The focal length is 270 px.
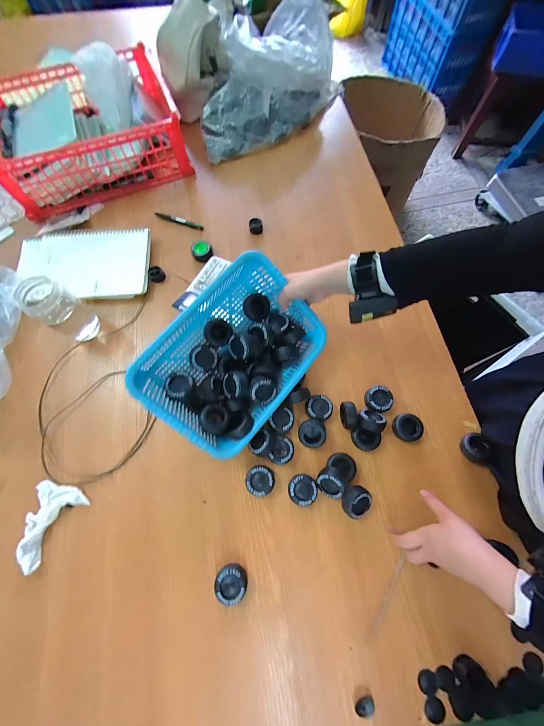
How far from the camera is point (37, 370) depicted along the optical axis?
60.2 centimetres

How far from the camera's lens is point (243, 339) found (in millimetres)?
467

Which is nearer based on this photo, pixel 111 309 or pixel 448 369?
pixel 448 369

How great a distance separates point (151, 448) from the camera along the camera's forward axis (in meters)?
0.511

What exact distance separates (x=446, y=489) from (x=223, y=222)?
74.6cm

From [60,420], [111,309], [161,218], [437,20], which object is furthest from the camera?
[437,20]

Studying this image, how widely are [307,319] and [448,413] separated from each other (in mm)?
338

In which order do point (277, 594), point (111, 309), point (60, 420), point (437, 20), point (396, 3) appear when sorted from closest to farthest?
point (277, 594) < point (60, 420) < point (111, 309) < point (437, 20) < point (396, 3)

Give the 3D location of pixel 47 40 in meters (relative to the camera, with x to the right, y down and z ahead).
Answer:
(-0.954, -1.372, 1.138)

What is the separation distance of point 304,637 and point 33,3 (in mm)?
2953

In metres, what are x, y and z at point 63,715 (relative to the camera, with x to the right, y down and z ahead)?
(-0.317, 0.537, 0.413)

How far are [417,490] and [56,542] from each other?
2.062 ft

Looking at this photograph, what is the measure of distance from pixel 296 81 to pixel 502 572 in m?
1.130

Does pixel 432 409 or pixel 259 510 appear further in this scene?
pixel 432 409

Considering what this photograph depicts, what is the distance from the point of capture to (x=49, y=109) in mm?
706

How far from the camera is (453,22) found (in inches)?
41.31

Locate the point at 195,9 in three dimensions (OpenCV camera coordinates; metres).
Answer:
(-0.194, -0.897, 0.679)

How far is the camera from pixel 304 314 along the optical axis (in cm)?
51.0

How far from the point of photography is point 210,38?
70.0cm

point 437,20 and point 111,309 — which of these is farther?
point 437,20

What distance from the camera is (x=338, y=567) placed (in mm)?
445

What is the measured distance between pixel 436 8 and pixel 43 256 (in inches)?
68.41

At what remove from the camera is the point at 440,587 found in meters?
0.458
